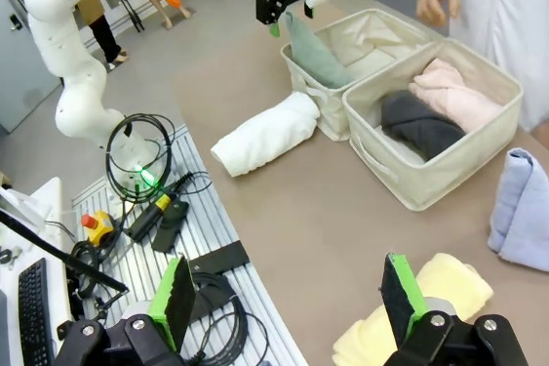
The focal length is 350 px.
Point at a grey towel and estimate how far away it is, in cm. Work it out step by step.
Pixel: (409, 119)
Edge pixels: (407, 141), (429, 108)
Size in the image = sqrt((429 - 407)^2 + (141 - 108)^2) = 40 px
True size ≈ 7.4 cm
Depth = focal length * true size / size in the image = 350 * 7.4 / 40 = 64.8 cm
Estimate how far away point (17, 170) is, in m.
2.880
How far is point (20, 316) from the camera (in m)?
0.747
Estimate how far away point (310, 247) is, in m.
0.612
